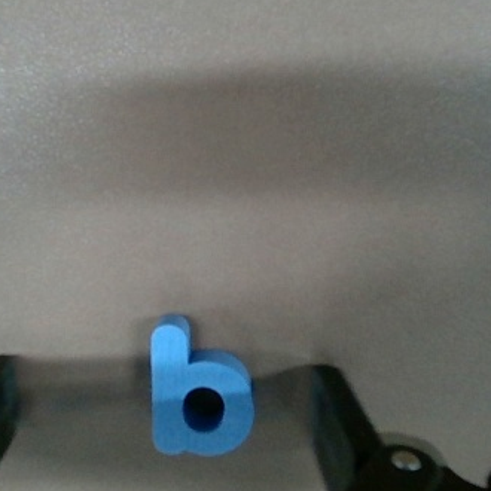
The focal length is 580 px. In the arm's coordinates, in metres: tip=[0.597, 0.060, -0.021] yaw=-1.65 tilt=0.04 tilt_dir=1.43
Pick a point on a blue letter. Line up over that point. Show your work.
Blue letter: at (201, 389)
Where the gripper would land: (161, 396)
Offset right in the image ≈ 0.012 m
Offset up in the image ≈ 0.009 m
Image right, in the arm's axes = (cos(yaw), sin(yaw)) = (cos(-1.65), sin(-1.65)) = (-0.079, -0.997)
Image up, in the arm's axes = (-sin(yaw), cos(yaw)) = (0.997, -0.079)
Move = offset right · image right + offset up · image up = 0.012 · (-0.079, -0.997) + 0.009 · (0.997, -0.079) = (0.008, -0.013) m
Target = tip + move = (0.597, 0.060) + (0.008, -0.013) = (0.605, 0.047) m
Distance to move = √(0.008² + (-0.013)²) = 0.015 m
Lined up to begin with (within 0.02 m)? 0.015 < 0.02, so yes
